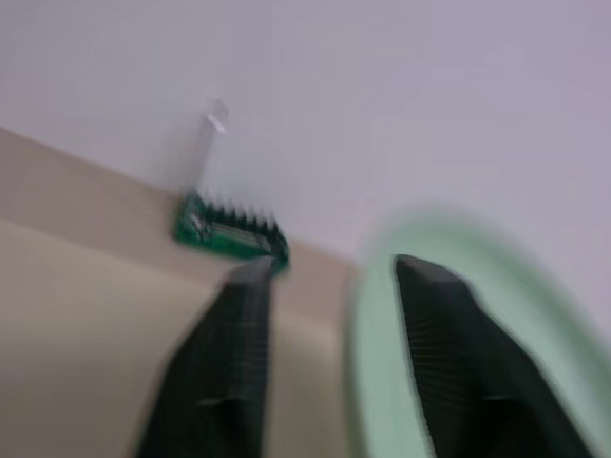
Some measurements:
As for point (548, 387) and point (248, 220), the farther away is point (248, 220).
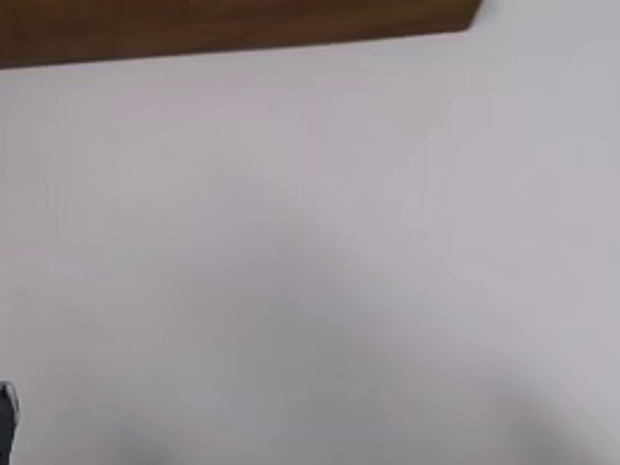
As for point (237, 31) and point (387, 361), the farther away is point (237, 31).
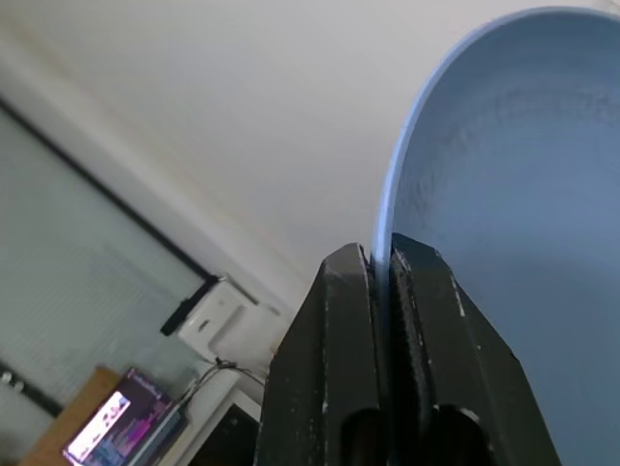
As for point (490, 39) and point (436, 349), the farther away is point (490, 39).
